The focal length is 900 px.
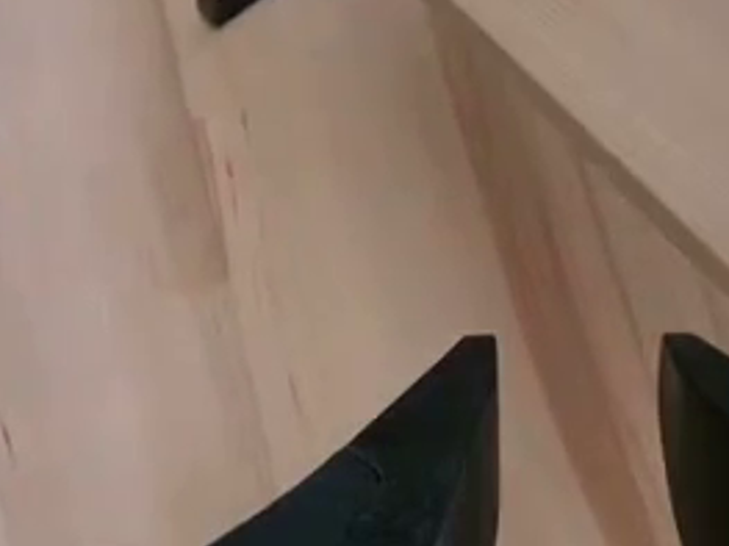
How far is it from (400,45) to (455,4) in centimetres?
16.1

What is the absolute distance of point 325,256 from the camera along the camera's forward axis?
38.2 centimetres

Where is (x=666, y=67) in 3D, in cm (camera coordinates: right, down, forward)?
(9.1, -6.2, 25.7)

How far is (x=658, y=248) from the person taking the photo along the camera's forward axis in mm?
402

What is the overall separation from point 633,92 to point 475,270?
14.7 cm

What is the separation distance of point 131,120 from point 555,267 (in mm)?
191

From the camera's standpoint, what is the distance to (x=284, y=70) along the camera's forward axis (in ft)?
1.320

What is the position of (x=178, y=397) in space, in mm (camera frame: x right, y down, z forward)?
(-69, 47, 360)

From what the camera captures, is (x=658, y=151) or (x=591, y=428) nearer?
(x=658, y=151)

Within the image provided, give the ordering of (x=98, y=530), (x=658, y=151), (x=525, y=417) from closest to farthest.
1. (x=658, y=151)
2. (x=98, y=530)
3. (x=525, y=417)

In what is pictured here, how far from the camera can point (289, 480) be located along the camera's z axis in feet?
1.169

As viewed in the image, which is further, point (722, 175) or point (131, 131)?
point (131, 131)

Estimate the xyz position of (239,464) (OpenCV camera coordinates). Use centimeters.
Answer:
(-4.5, 7.2, 35.6)

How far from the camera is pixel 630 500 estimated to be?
1.210 feet

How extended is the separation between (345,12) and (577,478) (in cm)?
23.2

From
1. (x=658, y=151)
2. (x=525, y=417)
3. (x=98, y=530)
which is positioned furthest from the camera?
(x=525, y=417)

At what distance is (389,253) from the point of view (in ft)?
1.265

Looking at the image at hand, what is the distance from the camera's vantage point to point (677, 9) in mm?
263

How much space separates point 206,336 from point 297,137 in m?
0.094

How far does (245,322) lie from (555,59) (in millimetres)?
175

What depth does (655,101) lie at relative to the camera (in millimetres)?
254

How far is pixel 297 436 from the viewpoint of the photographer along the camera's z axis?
36.1 cm
